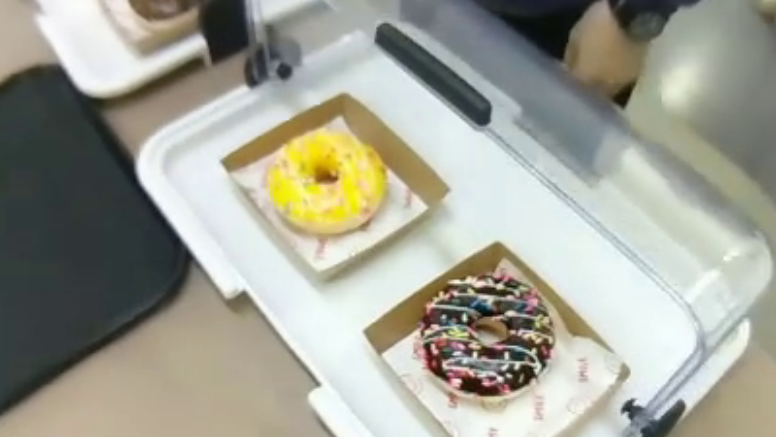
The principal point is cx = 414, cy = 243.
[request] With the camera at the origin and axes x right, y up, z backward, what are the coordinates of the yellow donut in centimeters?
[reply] [-7.2, 5.2, -56.5]
